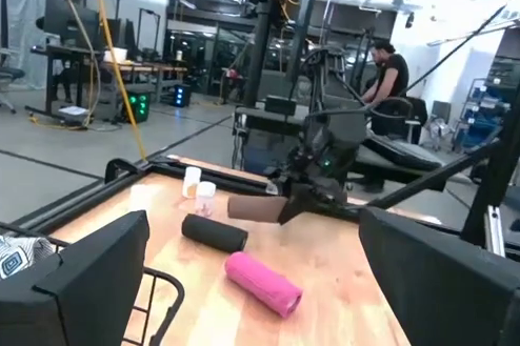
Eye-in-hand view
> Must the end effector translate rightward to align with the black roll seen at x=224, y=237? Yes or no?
No.
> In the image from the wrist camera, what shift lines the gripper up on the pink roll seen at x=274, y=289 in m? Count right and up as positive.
[0.051, -0.238]
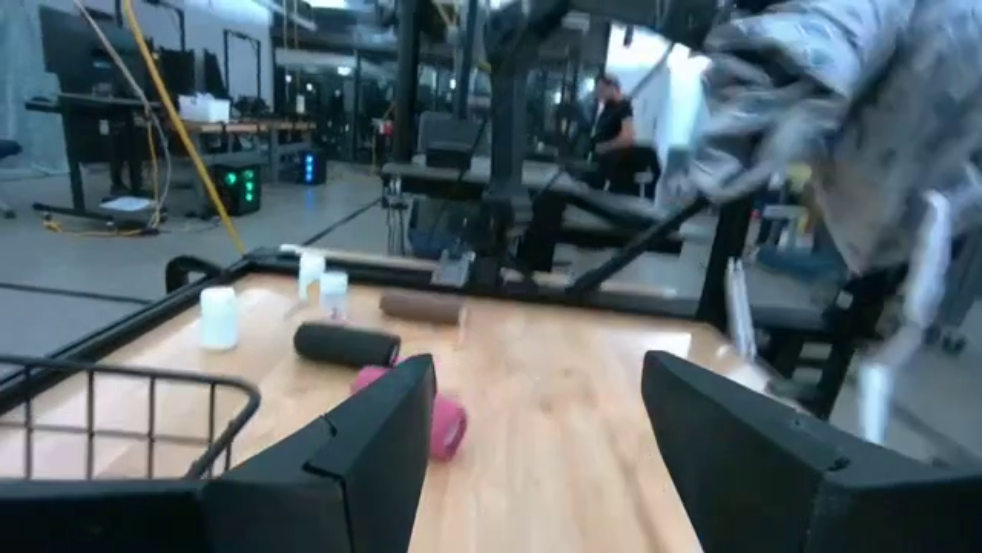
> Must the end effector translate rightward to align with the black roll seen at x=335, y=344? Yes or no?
No.
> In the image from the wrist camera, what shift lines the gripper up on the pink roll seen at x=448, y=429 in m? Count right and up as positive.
[-0.048, -0.190]
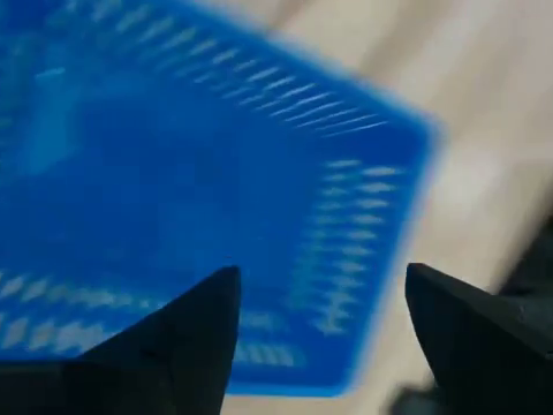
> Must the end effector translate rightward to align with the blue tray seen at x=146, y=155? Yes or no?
No.
